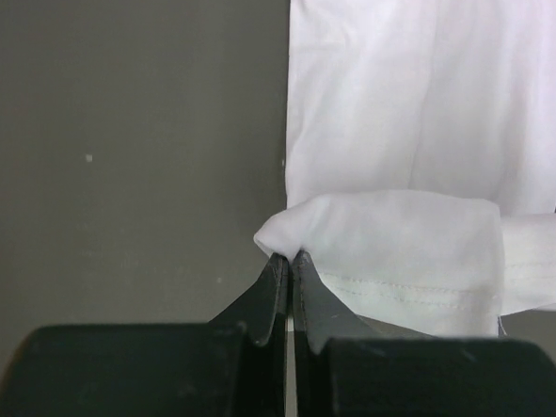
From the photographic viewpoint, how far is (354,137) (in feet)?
0.813

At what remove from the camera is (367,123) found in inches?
9.75

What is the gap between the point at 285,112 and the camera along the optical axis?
25.1 cm

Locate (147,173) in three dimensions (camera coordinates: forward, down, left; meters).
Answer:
(0.250, -0.023, 0.088)

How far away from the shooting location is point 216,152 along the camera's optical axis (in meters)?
0.251

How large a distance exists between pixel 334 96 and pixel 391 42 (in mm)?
54

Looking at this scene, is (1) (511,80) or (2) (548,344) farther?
(2) (548,344)

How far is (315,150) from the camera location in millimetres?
249

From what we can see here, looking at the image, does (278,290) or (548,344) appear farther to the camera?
(548,344)

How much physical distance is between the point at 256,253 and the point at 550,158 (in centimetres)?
21.9

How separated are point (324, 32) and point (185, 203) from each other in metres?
0.148

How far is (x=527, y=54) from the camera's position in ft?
0.800

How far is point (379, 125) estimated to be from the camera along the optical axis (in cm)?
24.8

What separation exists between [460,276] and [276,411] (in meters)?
0.104

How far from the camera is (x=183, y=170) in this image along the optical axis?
9.87 inches

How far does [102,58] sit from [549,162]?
1.034 ft

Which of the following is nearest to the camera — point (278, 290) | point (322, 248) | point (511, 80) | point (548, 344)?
point (278, 290)

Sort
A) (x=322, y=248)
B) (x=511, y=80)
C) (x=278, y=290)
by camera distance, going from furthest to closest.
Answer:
(x=511, y=80) > (x=322, y=248) > (x=278, y=290)

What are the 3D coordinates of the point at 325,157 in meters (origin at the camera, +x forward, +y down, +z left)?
(0.249, -0.034, -0.032)

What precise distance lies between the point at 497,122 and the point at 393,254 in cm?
16.7

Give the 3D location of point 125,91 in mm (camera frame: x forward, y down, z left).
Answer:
(246, -77, 101)

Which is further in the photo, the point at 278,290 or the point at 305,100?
the point at 305,100

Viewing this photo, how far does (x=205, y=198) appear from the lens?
9.94 inches
